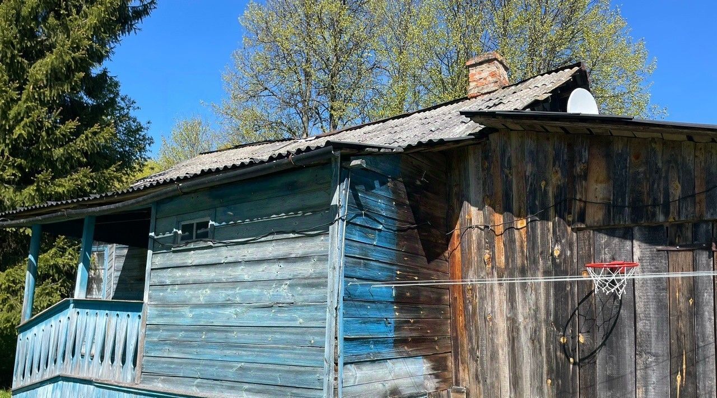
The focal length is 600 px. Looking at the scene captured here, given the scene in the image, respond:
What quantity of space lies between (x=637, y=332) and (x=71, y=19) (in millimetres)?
13198

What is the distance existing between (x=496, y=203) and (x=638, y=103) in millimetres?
17801

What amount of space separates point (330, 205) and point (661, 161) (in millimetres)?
3353

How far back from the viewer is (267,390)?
6.60m

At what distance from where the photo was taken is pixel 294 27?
83.3 feet

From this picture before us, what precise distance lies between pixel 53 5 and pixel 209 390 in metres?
10.6

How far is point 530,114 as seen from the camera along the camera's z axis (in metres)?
6.13

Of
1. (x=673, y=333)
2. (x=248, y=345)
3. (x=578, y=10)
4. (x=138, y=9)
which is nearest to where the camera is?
(x=673, y=333)

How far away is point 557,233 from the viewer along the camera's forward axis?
6.63 m

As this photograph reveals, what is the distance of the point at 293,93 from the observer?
26.1 metres

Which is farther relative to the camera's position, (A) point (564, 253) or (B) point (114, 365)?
(B) point (114, 365)

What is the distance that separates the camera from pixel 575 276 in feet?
21.2

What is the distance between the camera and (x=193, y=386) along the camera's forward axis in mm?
7391

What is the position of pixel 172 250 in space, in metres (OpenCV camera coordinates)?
(-2.50, 0.69, 8.06)

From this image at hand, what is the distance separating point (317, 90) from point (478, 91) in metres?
16.5

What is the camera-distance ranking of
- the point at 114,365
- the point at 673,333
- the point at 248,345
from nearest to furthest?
the point at 673,333 → the point at 248,345 → the point at 114,365

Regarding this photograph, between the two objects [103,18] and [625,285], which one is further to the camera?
[103,18]

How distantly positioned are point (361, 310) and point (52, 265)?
31.4 ft

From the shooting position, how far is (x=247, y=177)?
662 centimetres

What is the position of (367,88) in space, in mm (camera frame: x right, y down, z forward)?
(395, -4723, 25562)

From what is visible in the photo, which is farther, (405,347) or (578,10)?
(578,10)

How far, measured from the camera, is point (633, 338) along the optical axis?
5.99 meters

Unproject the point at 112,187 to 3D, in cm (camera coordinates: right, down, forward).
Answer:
(-568, -27, 1384)
